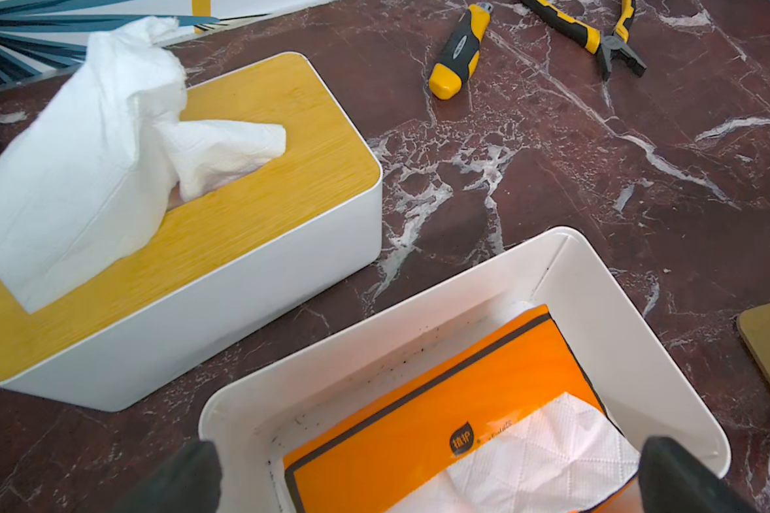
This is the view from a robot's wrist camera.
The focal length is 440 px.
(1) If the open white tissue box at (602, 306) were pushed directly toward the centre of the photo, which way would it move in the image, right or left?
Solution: left
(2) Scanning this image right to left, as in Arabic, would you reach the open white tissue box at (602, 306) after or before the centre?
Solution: before
